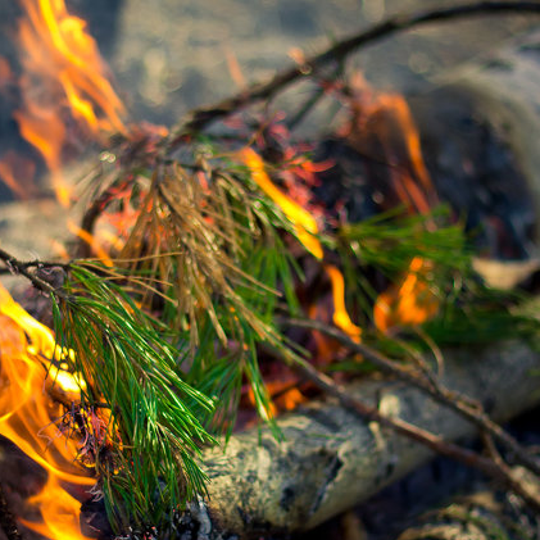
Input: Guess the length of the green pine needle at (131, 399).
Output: About 6 in
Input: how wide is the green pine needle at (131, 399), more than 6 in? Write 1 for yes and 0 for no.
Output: 0
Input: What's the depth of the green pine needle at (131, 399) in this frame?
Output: About 21 in
